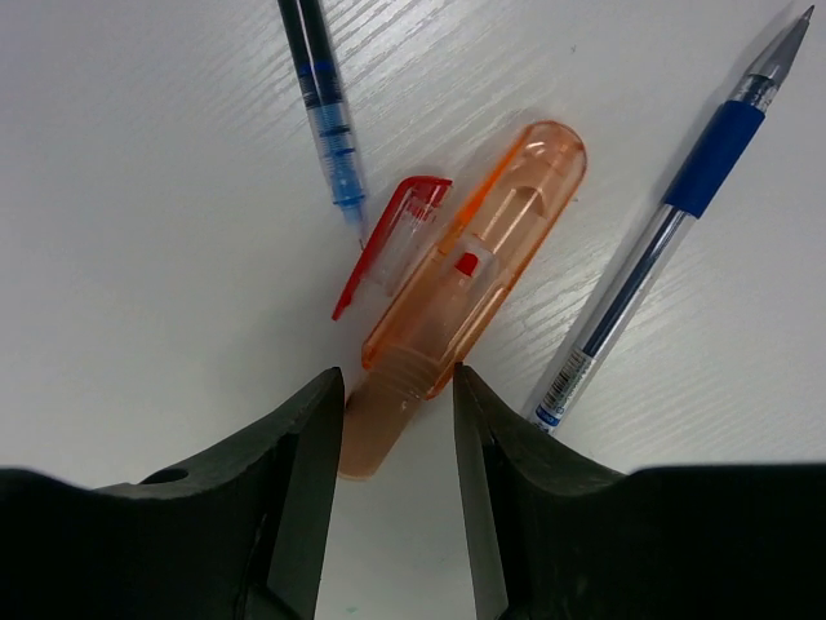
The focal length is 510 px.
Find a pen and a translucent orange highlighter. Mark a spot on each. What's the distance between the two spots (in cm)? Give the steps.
Pen: pixel (729, 132), depth ≈ 13.2 cm
Translucent orange highlighter: pixel (452, 296), depth ≈ 14.6 cm
Difference in the image plane ≈ 8.3 cm
Depth difference = 14.6 - 13.2 = 1.4 cm
Distance = √(difference in the image plane² + depth difference²) = √(8.3² + 1.4²) = 8.4 cm
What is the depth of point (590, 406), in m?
0.17
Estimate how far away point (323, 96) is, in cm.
13.3
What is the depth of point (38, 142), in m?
0.14
